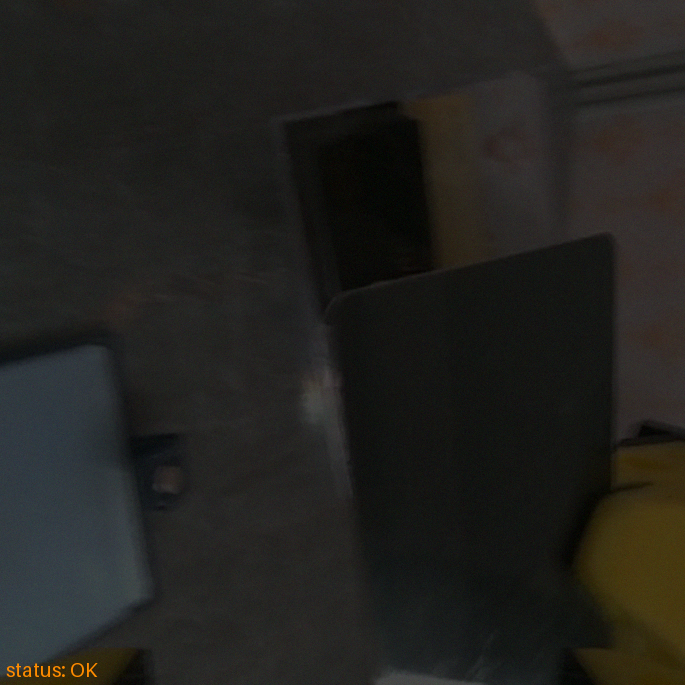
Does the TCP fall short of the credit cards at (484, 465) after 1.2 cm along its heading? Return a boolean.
True

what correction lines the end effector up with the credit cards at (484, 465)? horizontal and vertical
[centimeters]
1.9 cm to the right, then 1.7 cm up.

